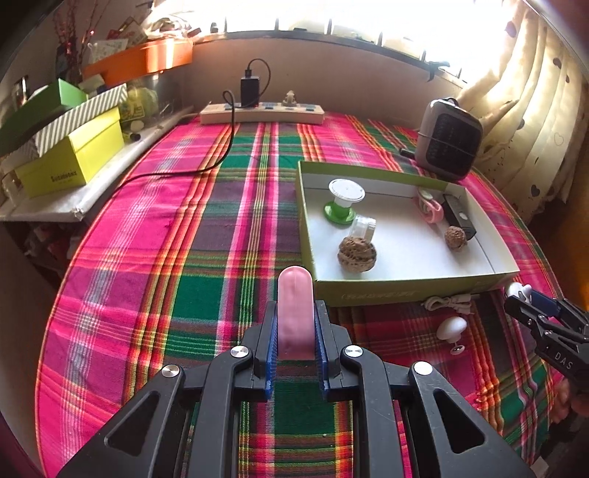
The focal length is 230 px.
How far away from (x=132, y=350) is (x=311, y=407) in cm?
12.9

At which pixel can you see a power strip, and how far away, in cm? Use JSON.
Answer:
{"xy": [261, 111], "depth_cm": 38.3}

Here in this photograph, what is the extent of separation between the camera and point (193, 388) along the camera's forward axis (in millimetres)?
63

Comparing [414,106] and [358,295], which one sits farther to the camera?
[414,106]

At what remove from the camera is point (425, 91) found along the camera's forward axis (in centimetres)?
45.1

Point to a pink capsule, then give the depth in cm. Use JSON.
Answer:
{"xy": [295, 309], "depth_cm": 10.6}

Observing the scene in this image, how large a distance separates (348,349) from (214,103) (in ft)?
2.21

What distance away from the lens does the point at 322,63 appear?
0.44 metres

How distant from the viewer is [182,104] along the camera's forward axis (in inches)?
19.00

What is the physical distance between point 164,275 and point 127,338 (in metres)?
0.06

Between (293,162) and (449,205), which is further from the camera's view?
(293,162)

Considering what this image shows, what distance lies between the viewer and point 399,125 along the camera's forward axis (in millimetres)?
543

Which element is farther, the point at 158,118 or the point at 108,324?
the point at 158,118

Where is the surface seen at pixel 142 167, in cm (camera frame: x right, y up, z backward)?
(-22.5, 12.2, -26.4)

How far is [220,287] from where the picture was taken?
0.16 m

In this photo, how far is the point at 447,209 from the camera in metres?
0.24

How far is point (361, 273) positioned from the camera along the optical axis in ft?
0.59

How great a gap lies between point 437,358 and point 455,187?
8.99 inches

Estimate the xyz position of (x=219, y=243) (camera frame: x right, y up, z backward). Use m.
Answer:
(-0.064, 0.006, -0.189)
